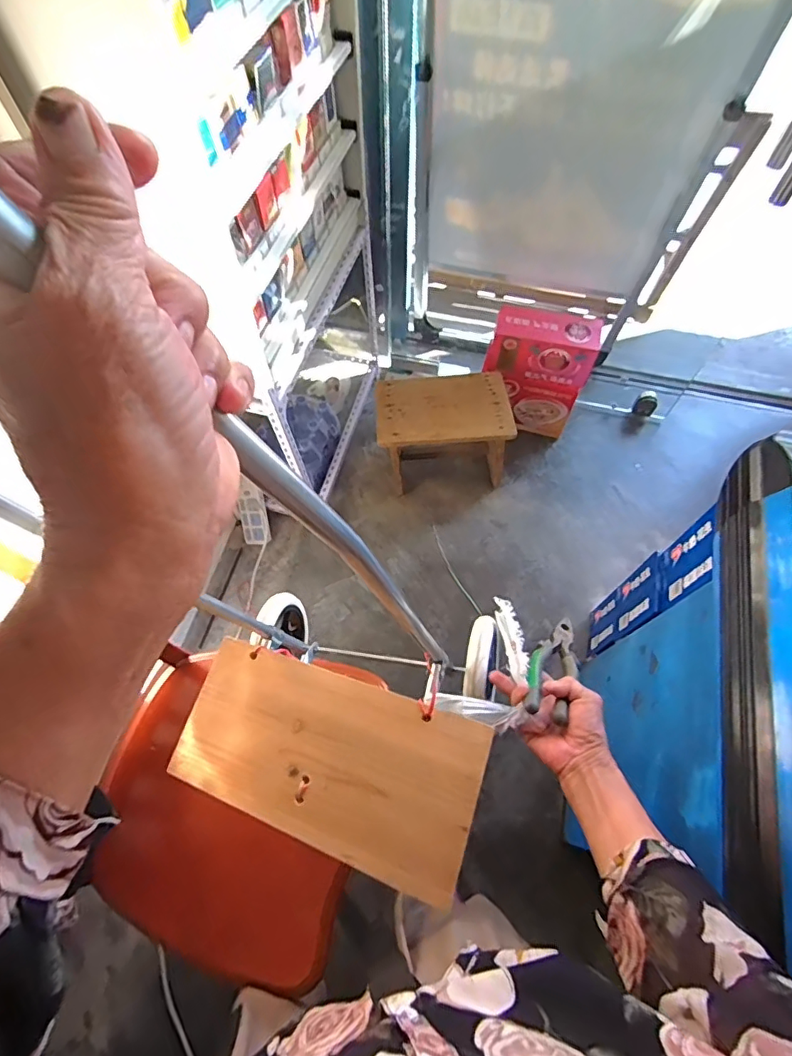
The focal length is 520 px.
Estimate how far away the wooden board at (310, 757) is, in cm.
58.9
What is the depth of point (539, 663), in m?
0.626
